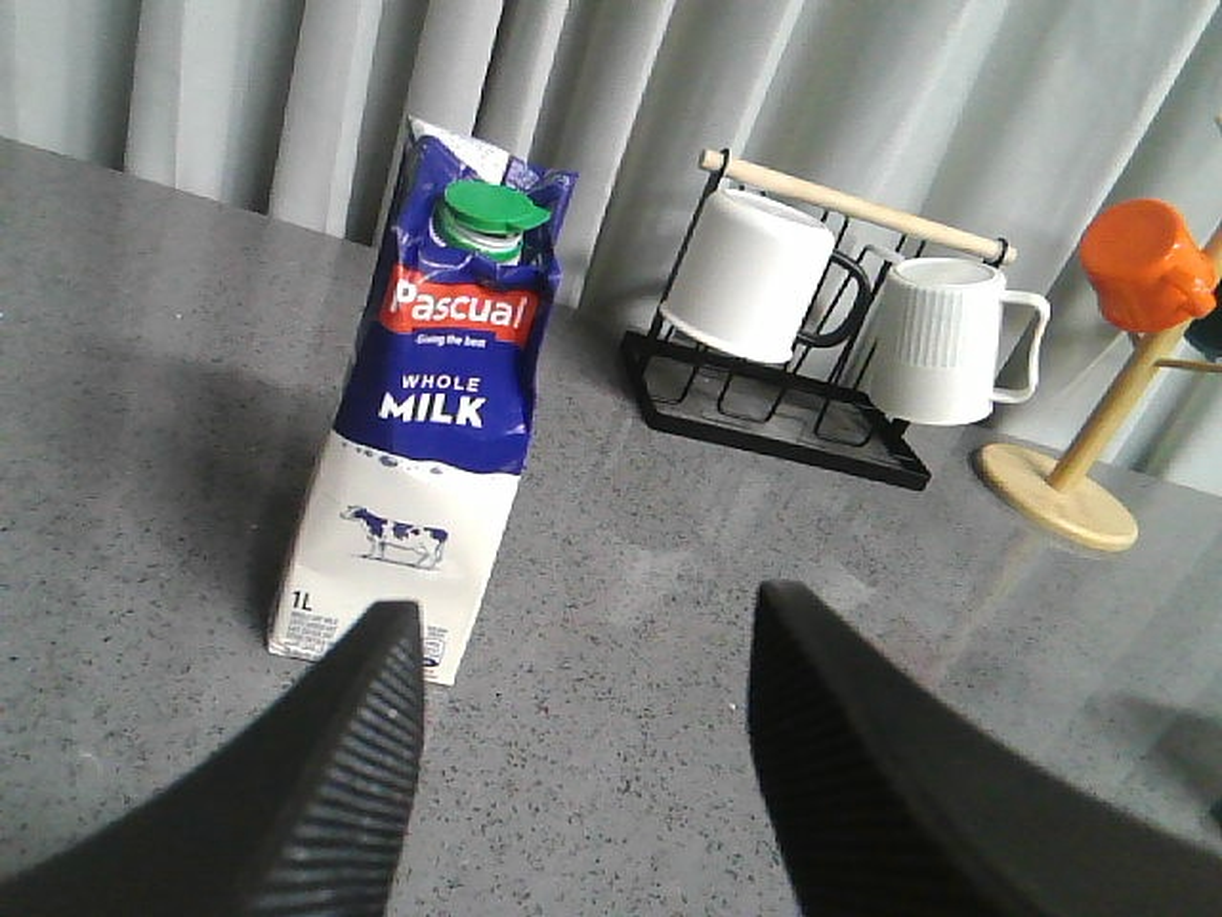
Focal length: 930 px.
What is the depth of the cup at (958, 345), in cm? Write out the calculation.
True size ~ 11.3 cm
Opposite edges: (947, 425), (970, 262)
Size in the image = sqrt((970 - 947)**2 + (425 - 262)**2) = 165 px
Depth = focal length * true size / size in the image = 930 * 11.3 / 165 = 63.7 cm
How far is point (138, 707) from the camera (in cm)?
32.5
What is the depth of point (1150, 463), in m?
0.953
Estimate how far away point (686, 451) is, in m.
0.636
